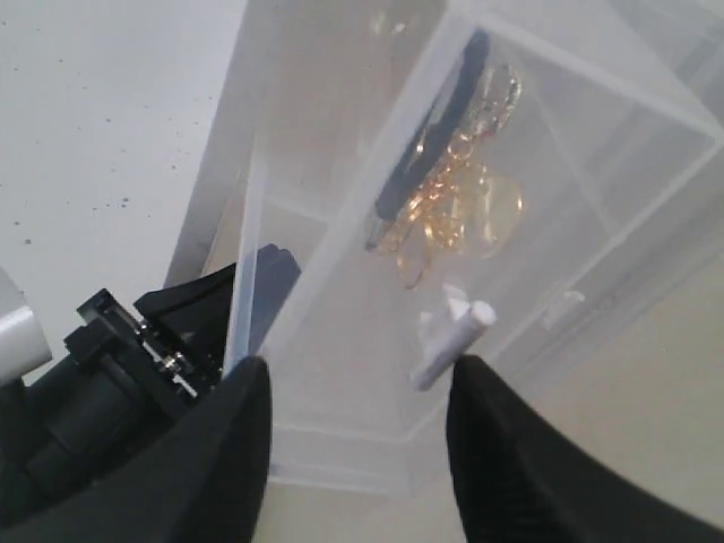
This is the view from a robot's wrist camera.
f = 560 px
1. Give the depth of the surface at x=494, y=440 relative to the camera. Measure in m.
0.085 metres
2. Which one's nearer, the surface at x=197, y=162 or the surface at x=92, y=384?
The surface at x=92, y=384
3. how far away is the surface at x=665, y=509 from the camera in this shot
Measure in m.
0.065 metres
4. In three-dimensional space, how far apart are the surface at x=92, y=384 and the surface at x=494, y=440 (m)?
0.215 metres
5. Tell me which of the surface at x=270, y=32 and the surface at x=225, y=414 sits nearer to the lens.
The surface at x=225, y=414
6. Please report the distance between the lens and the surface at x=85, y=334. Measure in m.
0.246 metres
